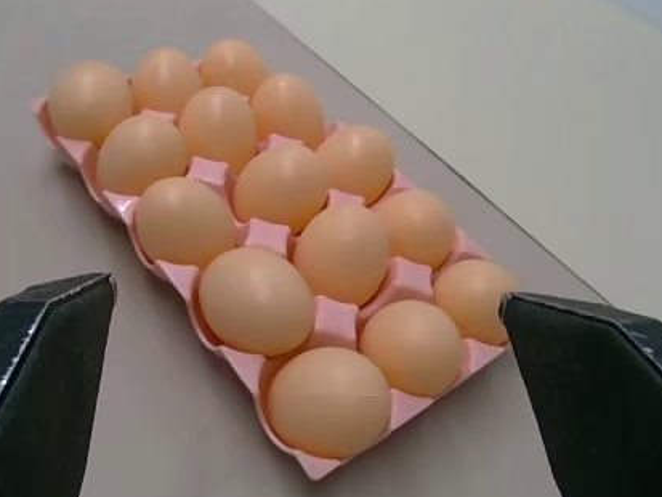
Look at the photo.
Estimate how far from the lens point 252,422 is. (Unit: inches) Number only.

10

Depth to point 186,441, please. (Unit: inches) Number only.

9

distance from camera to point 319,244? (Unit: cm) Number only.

26

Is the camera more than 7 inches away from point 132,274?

yep

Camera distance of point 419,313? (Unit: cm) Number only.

25

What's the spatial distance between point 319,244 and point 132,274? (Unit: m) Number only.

0.09

